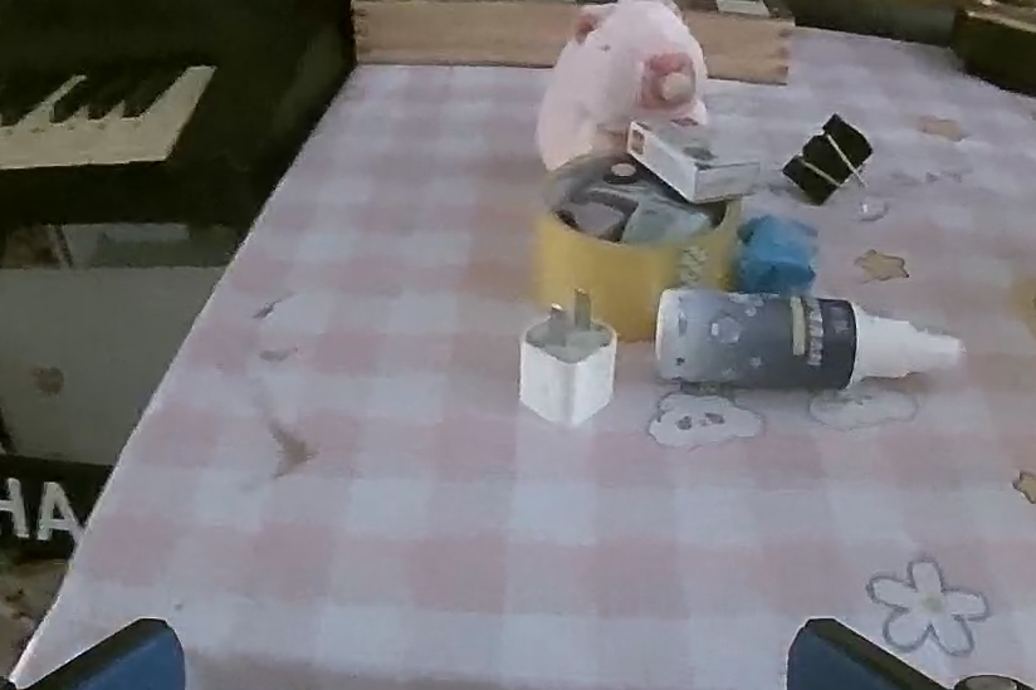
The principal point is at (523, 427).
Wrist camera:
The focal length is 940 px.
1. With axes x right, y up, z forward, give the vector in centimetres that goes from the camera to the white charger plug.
2.9, 1.3, 31.1
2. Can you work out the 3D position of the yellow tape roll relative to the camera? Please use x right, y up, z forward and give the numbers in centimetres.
5.5, 5.3, 34.1
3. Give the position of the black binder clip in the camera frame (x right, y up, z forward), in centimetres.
17.0, 12.1, 42.9
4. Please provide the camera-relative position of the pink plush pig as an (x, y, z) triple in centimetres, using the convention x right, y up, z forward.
6.0, 13.9, 37.5
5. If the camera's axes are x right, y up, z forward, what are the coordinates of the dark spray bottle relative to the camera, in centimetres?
11.0, 2.4, 31.8
